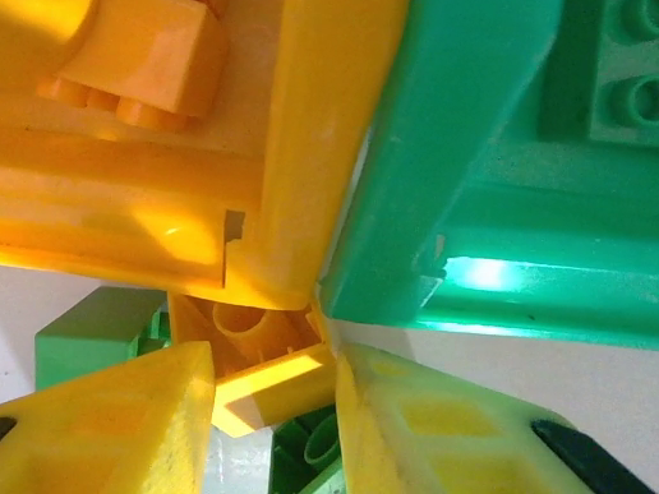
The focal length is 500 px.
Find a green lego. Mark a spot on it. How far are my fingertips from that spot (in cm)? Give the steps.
Where the fingertips would meet: at (275, 366), depth: about 9.4 cm
Green lego: at (119, 324), depth: about 10.1 cm
Ahead = object depth - fingertip depth = 10.1 - 9.4 = 0.7 cm
Right of the fingertips: about -3.1 cm
Down from the fingertips: about -0.6 cm
Distance = sqrt(ahead^2 + right^2 + down^2) = sqrt(0.7^2 + (-3.1)^2 + (-0.6)^2) = 3.2 cm
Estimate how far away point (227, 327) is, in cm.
10.0
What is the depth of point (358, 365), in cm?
8.0
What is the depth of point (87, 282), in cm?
12.6
